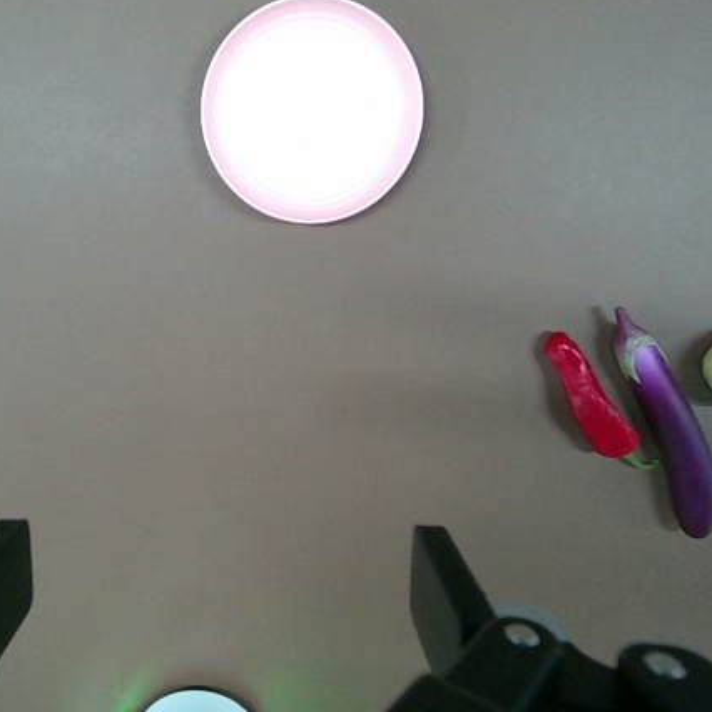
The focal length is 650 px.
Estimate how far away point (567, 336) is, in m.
0.615
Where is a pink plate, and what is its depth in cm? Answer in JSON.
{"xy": [311, 107], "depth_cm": 59.2}
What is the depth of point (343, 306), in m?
0.632
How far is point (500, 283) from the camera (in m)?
0.623
